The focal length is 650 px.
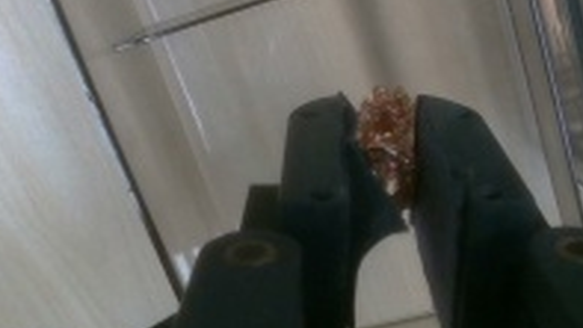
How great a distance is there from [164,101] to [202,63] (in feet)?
0.054

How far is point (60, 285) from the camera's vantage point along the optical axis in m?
0.214

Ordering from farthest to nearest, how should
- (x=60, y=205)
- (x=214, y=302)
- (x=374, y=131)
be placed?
(x=60, y=205)
(x=374, y=131)
(x=214, y=302)

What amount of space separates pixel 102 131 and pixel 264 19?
6.0 centimetres

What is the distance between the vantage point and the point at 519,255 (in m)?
0.075

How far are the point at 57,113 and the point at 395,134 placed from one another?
12.4cm

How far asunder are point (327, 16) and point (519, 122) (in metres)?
0.066

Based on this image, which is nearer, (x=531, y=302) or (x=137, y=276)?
(x=531, y=302)

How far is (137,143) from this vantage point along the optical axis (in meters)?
0.196

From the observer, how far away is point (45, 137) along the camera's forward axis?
0.643 ft

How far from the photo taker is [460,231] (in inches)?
3.04

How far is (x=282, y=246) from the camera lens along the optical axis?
0.073 meters

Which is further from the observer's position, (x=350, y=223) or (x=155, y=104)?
(x=155, y=104)

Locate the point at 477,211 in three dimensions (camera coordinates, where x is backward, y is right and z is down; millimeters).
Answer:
(-76, 22, 5)

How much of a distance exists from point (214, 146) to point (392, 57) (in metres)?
0.059

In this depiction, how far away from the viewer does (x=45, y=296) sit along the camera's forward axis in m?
0.216

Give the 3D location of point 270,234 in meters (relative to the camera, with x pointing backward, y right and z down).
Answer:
(-0.076, -0.002, 0.008)

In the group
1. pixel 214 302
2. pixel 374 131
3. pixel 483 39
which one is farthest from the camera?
pixel 483 39

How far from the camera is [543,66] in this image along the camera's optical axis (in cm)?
18.3

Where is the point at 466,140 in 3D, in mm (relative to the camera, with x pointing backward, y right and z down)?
(-90, 25, -3)

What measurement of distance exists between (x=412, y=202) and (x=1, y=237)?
0.152 m

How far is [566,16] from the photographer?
17.7cm

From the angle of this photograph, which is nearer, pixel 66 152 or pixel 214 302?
pixel 214 302
